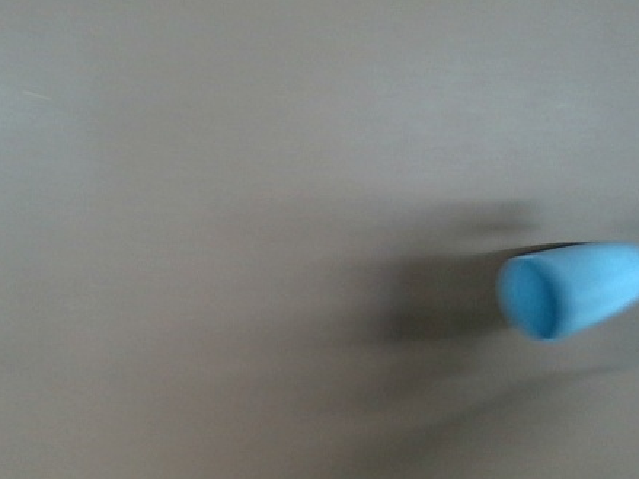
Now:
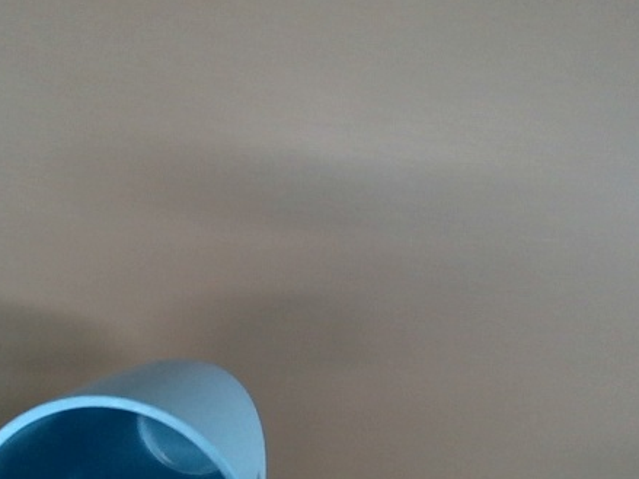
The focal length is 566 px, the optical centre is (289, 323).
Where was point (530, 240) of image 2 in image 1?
[558, 109]
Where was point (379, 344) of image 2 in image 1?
[438, 194]
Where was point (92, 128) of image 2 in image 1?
[232, 43]
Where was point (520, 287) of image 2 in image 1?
[553, 148]
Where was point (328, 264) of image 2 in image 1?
[394, 131]
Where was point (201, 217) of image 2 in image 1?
[303, 100]
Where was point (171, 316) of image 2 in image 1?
[286, 171]
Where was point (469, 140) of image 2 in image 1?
[497, 31]
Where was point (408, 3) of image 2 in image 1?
out of view
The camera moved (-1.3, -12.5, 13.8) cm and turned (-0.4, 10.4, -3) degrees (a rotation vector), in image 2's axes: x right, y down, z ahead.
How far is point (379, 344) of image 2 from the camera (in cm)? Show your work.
Same point in image 1: (438, 194)
Lens distortion: small
Without the rotation = (438, 194) rotated by (0.4, -10.4, 3) degrees = (339, 199)
Shift in y = 199 - 344 = -145 px
Pixels from centre = 199 - 323 = -124 px
Depth = (focal length * move down - pixels from centre * move ahead) / shift = (566 * (-12.5) - (-124) * 13.8) / (-145) = (-7075 - (-1711.2)) / (-145) = -5363.8 / (-145) = 37.0 cm
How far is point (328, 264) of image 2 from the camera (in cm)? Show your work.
Same point in image 1: (394, 131)
Lens distortion: small
Without the rotation = (394, 131) rotated by (0.4, -10.4, 3) degrees = (300, 133)
Shift in y = 133 - 264 = -131 px
Pixels from centre = 133 - 323 = -190 px
Depth = (focal length * move down - pixels from centre * move ahead) / shift = (566 * (-12.5) - (-190) * 13.8) / (-131) = (-7075 - (-2622)) / (-131) = -4453 / (-131) = 34.0 cm
